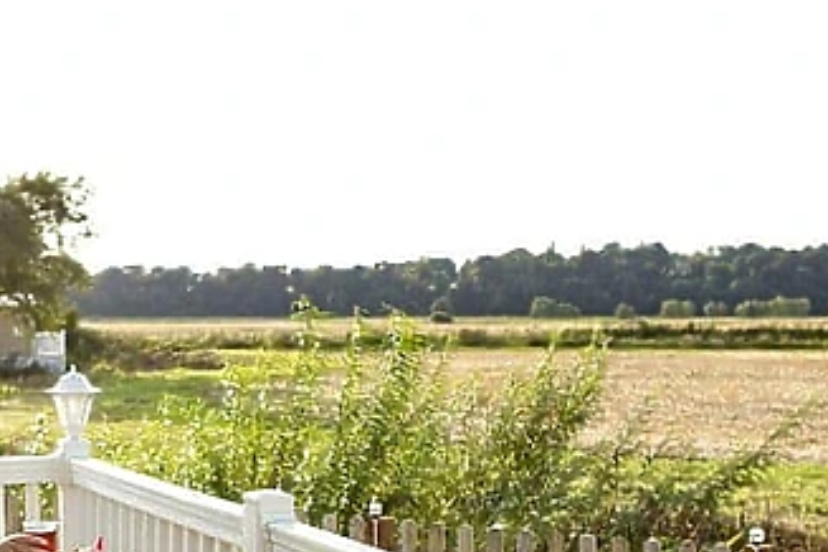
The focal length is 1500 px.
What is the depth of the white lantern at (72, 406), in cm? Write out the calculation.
Opposite edges: (68, 368), (87, 457)
Physical size ≈ 33.2 cm
Size in pixels = √((87 - 68)² + (457 - 368)²) = 91 px
Distance from the camera = focal length · physical size / size in pixels = 1500 · 33.2 / 91 = 547.3 cm
